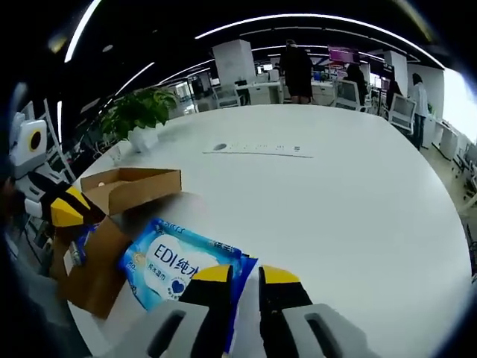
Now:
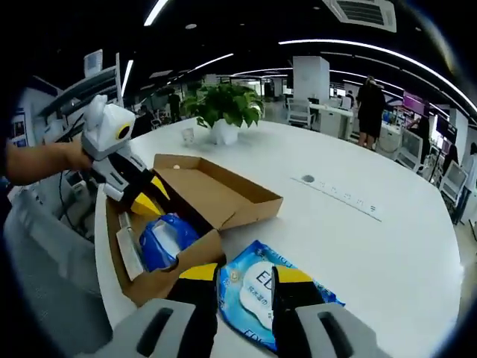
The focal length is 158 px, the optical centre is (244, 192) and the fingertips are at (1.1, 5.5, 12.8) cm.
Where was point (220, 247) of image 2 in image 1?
[124, 234]
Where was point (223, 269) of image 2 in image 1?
[126, 254]
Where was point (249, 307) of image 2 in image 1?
[152, 286]
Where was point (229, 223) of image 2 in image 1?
[115, 206]
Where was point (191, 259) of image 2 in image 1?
[97, 251]
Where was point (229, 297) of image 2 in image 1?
[139, 280]
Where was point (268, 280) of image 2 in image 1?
[164, 253]
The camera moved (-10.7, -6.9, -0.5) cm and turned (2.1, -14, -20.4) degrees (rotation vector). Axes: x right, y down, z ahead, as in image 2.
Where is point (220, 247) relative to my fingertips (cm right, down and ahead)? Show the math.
Match in image 1: (124, 234)
Lens distortion: too large to triangulate
Depth ≈ 20.8 cm
Right of the camera ≈ -3.4 cm
Down from the camera ≈ 7.7 cm
Offset = (right, down, depth) − fingertips = (-3.4, 7.7, 20.8) − (1.1, 5.5, 12.8) = (-4.5, 2.2, 8.0) cm
Is that point where the fingertips would close? no
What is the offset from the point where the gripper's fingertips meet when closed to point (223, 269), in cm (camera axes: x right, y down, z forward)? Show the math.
Match in image 1: (126, 254)
Lens distortion: too large to triangulate
Depth ≈ 19.3 cm
Right of the camera ≈ -2.8 cm
Down from the camera ≈ 10.4 cm
Offset = (right, down, depth) − fingertips = (-2.8, 10.4, 19.3) − (1.1, 5.5, 12.8) = (-3.9, 4.9, 6.5) cm
Is that point where the fingertips would close? no
